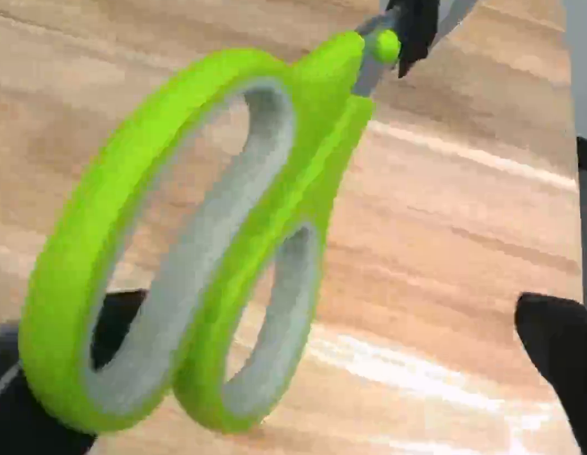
Input: Checking: how far is point (457, 128) from my camera right now? In cm, please.
Output: 36.1
Input: Checking: how far is point (529, 221) from my camera right now? In cm, please.
Output: 32.3
Input: Checking: how far is point (346, 359) from my camera right now? In cm, please.
Output: 26.1
Input: Checking: how far is point (292, 35) from my camera right now? In cm, please.
Output: 39.2
Input: Checking: how far is point (474, 356) from my camera right now? In cm, please.
Output: 27.0
Input: Checking: how far is point (276, 444) from my camera right now? In cm, please.
Output: 23.6
Input: What distance separates point (473, 309) from the camera? In cm, please.
Output: 28.5
